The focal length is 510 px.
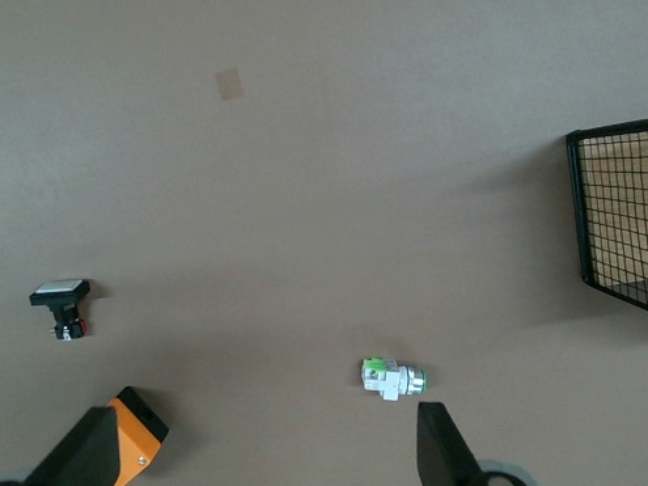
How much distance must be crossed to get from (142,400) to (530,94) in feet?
1.711

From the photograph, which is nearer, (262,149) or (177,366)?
(262,149)

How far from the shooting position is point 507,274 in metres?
0.536

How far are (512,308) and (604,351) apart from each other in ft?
0.353

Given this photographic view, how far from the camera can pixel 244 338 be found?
546mm

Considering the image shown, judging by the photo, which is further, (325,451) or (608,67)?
(325,451)

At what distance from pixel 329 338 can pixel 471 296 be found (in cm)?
15.6

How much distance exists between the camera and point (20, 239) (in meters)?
0.532

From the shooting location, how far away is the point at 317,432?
1.841 ft

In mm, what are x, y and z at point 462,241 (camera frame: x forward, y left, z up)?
(531, -143, 2)

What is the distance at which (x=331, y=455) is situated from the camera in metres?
0.565

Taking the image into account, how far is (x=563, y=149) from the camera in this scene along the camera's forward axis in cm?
51.7

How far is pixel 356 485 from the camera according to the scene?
0.570 m

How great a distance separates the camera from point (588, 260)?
0.522m

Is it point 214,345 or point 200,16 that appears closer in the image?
point 200,16

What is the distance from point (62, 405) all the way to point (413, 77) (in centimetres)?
51.9

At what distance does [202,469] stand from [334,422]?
0.159 meters

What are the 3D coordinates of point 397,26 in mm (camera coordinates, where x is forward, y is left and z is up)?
(501, -73, 216)

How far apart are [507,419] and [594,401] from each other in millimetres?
94

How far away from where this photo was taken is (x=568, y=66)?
0.506 metres

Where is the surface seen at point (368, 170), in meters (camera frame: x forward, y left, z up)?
(0.521, -0.045, 0.074)
